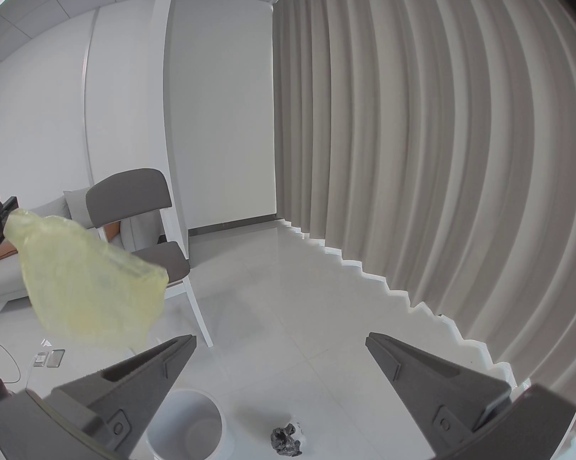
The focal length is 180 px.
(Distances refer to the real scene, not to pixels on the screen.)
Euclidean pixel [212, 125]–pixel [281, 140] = 0.77 m
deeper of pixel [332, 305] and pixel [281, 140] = Pixel [281, 140]
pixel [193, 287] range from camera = 1.14 m
